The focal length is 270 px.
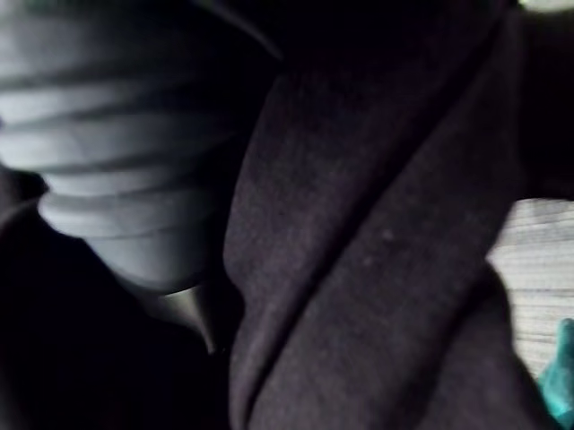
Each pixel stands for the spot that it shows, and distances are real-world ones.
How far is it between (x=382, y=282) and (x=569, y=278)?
67.3 cm

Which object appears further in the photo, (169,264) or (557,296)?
(557,296)

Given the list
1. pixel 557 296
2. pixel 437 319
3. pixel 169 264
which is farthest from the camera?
pixel 557 296

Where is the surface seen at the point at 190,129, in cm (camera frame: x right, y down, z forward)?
(-1.9, -2.0, 5.6)

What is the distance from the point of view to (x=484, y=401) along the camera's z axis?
3.7 cm

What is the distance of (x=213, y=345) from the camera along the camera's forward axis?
0.081m

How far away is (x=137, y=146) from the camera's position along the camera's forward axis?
0.054 m

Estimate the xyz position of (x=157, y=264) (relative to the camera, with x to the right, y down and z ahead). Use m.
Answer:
(-0.032, 0.010, 0.070)

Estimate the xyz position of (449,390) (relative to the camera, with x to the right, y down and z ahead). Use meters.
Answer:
(0.025, 0.024, 0.040)

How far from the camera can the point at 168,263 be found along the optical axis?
0.069m

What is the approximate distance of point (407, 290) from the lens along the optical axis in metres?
0.044

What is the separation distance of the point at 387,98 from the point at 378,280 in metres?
0.031

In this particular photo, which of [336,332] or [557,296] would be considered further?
[557,296]

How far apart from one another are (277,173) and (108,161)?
3.4 centimetres

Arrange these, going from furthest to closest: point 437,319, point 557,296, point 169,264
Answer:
point 557,296
point 169,264
point 437,319

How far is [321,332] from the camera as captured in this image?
4.7 centimetres

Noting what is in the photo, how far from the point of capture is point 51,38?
42mm

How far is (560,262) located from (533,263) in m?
0.039

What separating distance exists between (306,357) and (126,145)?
0.175 ft

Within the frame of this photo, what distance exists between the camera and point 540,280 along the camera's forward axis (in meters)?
0.511

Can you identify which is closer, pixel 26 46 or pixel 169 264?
pixel 26 46

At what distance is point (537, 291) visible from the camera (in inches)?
20.46

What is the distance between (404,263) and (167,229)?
0.168ft
